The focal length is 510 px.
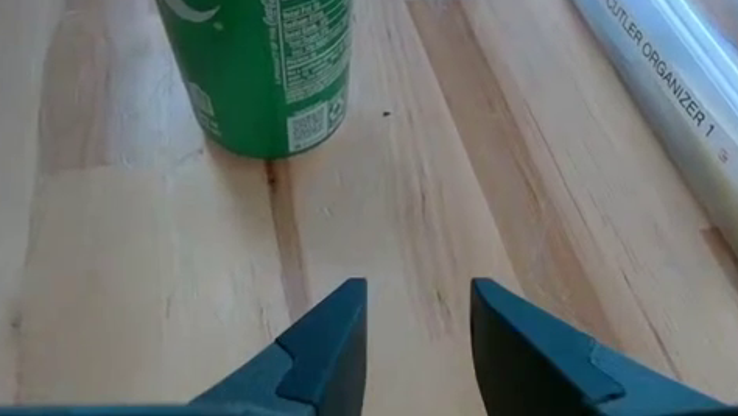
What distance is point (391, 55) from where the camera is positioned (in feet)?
0.819

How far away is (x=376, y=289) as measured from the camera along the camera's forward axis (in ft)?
0.614

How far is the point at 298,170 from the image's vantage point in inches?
8.32

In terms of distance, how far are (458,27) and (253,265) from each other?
16.5cm

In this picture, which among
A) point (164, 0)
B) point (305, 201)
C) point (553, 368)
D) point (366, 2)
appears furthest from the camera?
point (366, 2)

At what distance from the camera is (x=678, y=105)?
214mm

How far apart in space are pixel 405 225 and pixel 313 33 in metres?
0.082

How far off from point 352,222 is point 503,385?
0.401 feet

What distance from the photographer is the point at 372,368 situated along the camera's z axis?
0.565ft

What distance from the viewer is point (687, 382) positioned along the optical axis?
6.96 inches

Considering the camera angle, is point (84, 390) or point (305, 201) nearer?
point (84, 390)

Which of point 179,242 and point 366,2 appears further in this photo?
point 366,2

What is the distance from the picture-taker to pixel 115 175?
0.204 meters

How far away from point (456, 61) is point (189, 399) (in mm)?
190

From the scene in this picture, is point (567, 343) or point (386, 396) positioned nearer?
point (567, 343)

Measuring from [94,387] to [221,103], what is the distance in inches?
4.06

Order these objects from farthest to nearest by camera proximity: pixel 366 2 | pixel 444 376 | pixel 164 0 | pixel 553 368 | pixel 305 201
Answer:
pixel 366 2
pixel 305 201
pixel 444 376
pixel 164 0
pixel 553 368

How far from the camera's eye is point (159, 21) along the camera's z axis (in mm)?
250

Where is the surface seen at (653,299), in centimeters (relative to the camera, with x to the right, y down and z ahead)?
(11.0, 3.6, 19.2)

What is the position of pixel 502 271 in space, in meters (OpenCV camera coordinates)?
(0.052, 0.025, 0.194)

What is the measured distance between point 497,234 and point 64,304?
162 mm

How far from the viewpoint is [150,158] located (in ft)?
0.687

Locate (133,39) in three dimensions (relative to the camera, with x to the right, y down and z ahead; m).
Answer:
(-0.113, -0.081, 0.242)
